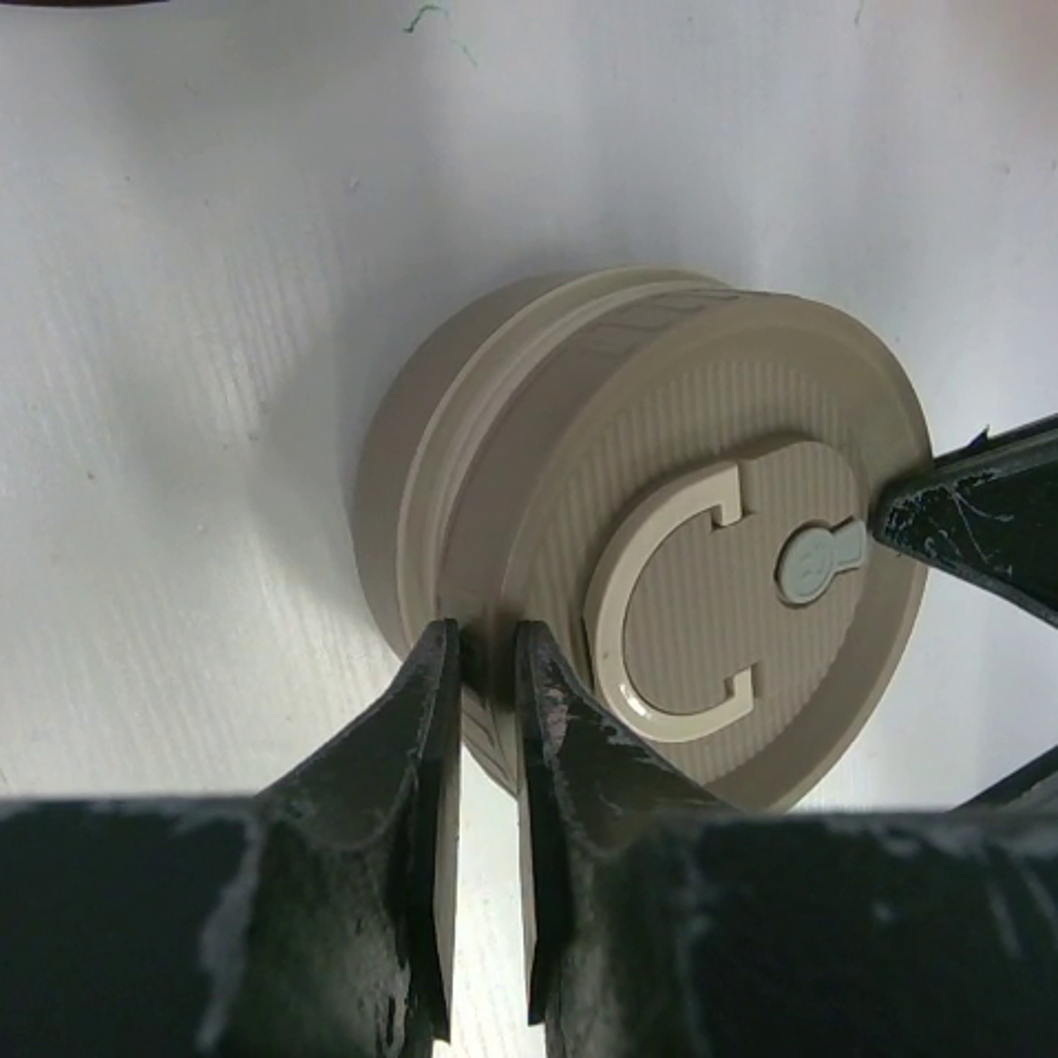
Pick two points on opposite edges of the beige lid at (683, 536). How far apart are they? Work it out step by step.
Actual size ≈ 12.2 cm
Edges: (356, 504), (901, 558)
Size in the image = √((901 - 356)² + (558 - 504)²) = 548 px
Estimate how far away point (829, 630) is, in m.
0.184
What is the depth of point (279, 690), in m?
0.207
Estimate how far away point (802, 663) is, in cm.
18.2
